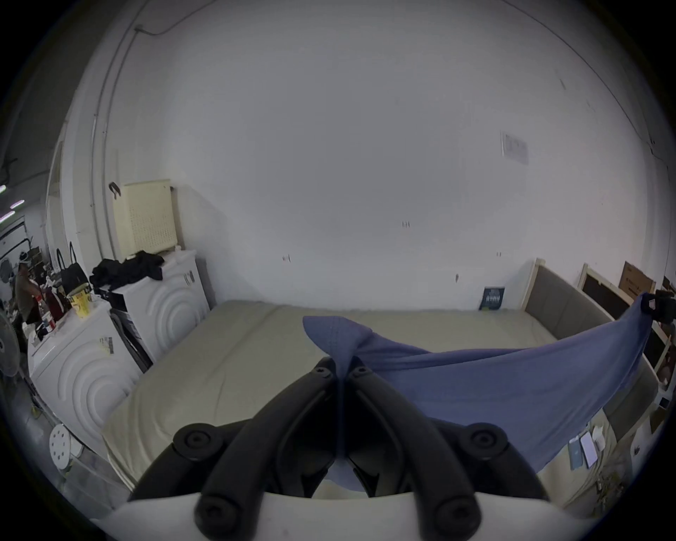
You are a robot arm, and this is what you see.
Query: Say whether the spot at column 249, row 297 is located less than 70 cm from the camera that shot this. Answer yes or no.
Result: no
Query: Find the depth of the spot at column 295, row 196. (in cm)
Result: 97.2
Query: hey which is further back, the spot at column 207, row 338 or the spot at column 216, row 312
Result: spot at column 216, row 312
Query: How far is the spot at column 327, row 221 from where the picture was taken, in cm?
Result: 100.3
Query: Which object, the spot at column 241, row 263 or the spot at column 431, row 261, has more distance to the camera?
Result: spot at column 241, row 263
